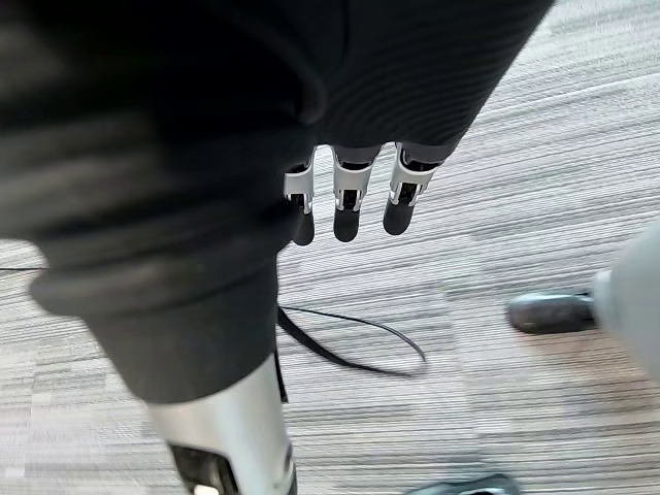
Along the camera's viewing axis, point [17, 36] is 3.5 centimeters out.
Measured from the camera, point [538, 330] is 48.5 centimeters away.
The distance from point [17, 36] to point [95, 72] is 0.9 centimeters.
